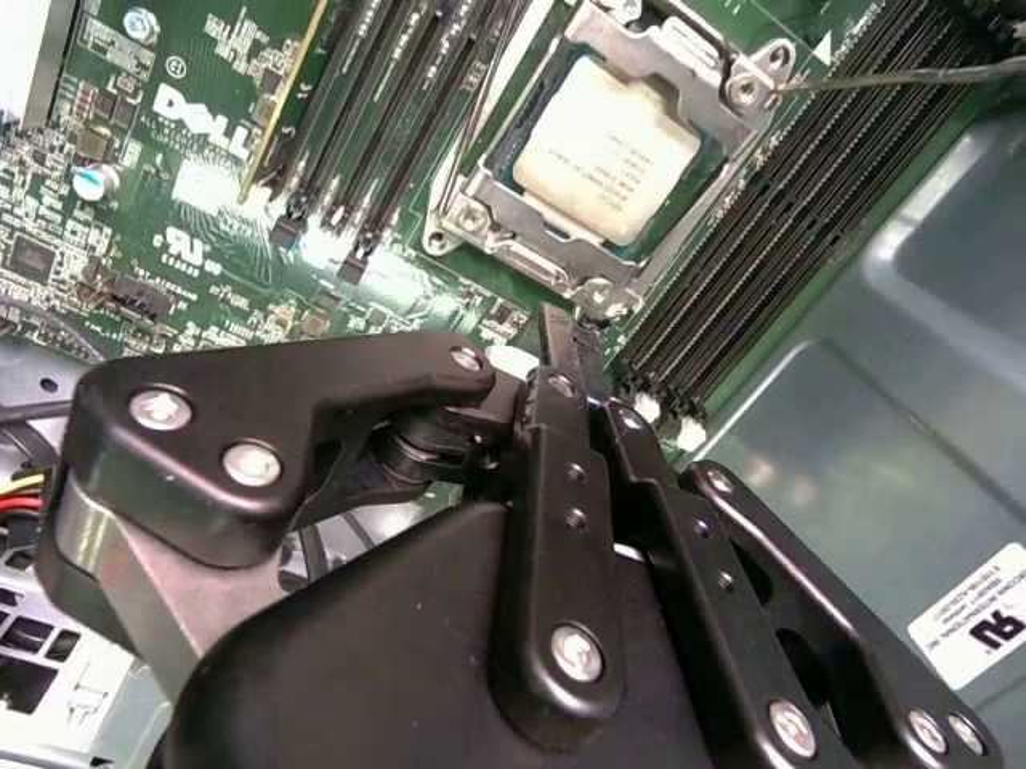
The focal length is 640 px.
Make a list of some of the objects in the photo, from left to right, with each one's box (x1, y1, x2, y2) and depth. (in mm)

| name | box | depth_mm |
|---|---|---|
| green motherboard | [0, 0, 992, 415] | 180 |
| black RAM slot | [269, 0, 377, 195] | 164 |
| black RAM slot | [290, 0, 418, 219] | 165 |
| black RAM slot | [308, 0, 439, 211] | 168 |
| black RAM slot | [325, 3, 455, 234] | 183 |
| black RAM slot | [346, 0, 511, 261] | 171 |
| metal CPU socket bracket | [438, 2, 795, 319] | 174 |
| black RAM slot | [616, 0, 992, 412] | 187 |

